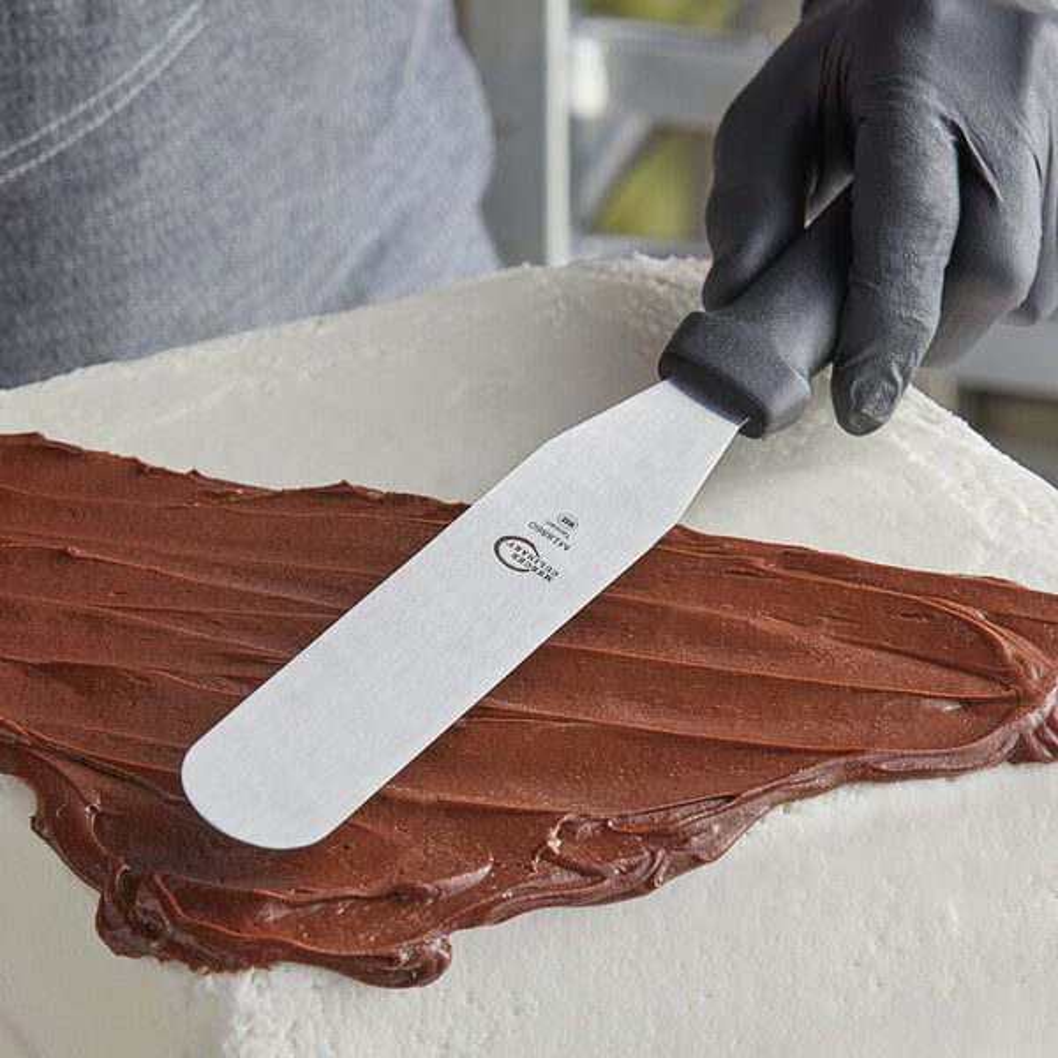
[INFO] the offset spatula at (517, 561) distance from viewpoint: 62 cm
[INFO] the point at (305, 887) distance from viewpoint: 56 cm
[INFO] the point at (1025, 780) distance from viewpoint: 61 cm
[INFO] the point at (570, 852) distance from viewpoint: 57 cm
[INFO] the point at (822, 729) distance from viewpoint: 60 cm
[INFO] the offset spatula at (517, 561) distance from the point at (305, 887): 10 cm
